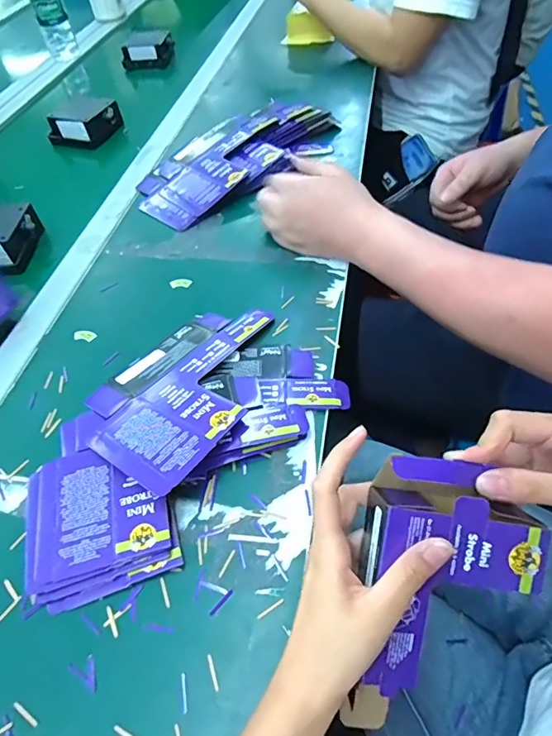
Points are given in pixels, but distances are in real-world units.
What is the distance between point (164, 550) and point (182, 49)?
1549 mm

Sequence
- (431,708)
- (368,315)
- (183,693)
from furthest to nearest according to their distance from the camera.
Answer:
(368,315)
(431,708)
(183,693)

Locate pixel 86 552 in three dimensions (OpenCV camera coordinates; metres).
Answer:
(-0.133, 0.129, 0.331)

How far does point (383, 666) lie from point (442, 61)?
97.5cm

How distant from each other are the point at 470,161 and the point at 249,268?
1.111 feet

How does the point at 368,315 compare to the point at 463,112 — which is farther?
the point at 463,112

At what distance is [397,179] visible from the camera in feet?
3.307

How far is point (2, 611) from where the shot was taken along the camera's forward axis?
32.5 cm

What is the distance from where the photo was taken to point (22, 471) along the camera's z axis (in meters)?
0.392

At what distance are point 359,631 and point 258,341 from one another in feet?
0.898

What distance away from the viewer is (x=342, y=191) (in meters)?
0.491

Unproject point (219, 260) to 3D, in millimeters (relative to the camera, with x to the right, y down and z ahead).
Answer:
(-66, -124, 551)

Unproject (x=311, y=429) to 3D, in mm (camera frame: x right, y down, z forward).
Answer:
(30, 51, 396)

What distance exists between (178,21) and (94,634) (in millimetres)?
1602

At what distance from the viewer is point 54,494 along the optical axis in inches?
14.19

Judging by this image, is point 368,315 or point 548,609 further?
point 368,315

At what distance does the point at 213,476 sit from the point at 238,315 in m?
0.179

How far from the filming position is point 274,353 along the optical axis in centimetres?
44.5

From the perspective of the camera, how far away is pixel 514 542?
0.271m

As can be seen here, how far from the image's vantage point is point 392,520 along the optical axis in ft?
0.890

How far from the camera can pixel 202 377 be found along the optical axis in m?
0.420

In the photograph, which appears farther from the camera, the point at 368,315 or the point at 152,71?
the point at 152,71

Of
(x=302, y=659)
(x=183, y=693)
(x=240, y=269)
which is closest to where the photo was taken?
(x=302, y=659)
